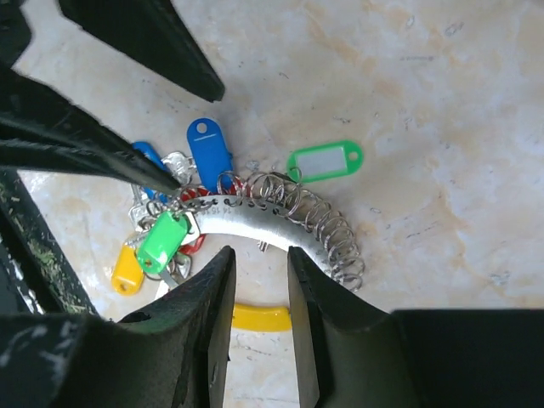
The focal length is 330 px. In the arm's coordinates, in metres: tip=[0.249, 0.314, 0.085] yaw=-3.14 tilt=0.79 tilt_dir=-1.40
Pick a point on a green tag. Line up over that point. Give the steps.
Green tag: pixel (337, 159)
Where the gripper would land: (281, 228)
Gap right in the picture ≈ 0.034 m
Gap up in the picture ≈ 0.045 m
Picture right, in the arm's axes = (cos(yaw), sin(yaw)) = (cos(-3.14), sin(-3.14)) = (-1.000, -0.002)
Picture up, in the arm's axes = (-sin(yaw), cos(yaw)) = (0.002, -1.000)
Move = gap right · picture right + gap up · picture up = 0.034 · (-1.000, -0.002) + 0.045 · (0.002, -1.000) = (-0.034, -0.045) m
New position = tip + move = (0.249, 0.314) + (-0.034, -0.045) = (0.215, 0.269) m
Distance to move = √((-0.034)² + (-0.045)²) = 0.056 m
Lined up before the move (within 0.02 m)? 0.056 ≥ 0.02, so no
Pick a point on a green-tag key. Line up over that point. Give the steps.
Green-tag key: pixel (165, 237)
Where the gripper would land: (281, 228)
Gap right in the picture ≈ -0.074 m
Gap up in the picture ≈ -0.007 m
Picture right, in the arm's axes = (cos(yaw), sin(yaw)) = (cos(-3.14), sin(-3.14)) = (-1.000, -0.002)
Picture up, in the arm's axes = (-sin(yaw), cos(yaw)) = (0.002, -1.000)
Move = gap right · picture right + gap up · picture up = -0.074 · (-1.000, -0.002) + (-0.007) · (0.002, -1.000) = (0.074, 0.007) m
New position = tip + move = (0.249, 0.314) + (0.074, 0.007) = (0.323, 0.321) m
Distance to move = √(0.074² + 0.007²) = 0.074 m
Lined up before the move (within 0.02 m)? 0.074 ≥ 0.02, so no
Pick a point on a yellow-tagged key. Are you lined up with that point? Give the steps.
Yellow-tagged key: pixel (127, 278)
Where the gripper would land: (281, 228)
Gap right in the picture ≈ -0.114 m
Gap up in the picture ≈ -0.042 m
Picture right, in the arm's axes = (cos(yaw), sin(yaw)) = (cos(-3.14), sin(-3.14)) = (-1.000, -0.002)
Picture up, in the arm's axes = (-sin(yaw), cos(yaw)) = (0.002, -1.000)
Move = gap right · picture right + gap up · picture up = -0.114 · (-1.000, -0.002) + (-0.042) · (0.002, -1.000) = (0.114, 0.042) m
New position = tip + move = (0.249, 0.314) + (0.114, 0.042) = (0.363, 0.356) m
Distance to move = √(0.114² + 0.042²) = 0.121 m
Lined up (within 0.02 m)? 0.121 ≥ 0.02, so no
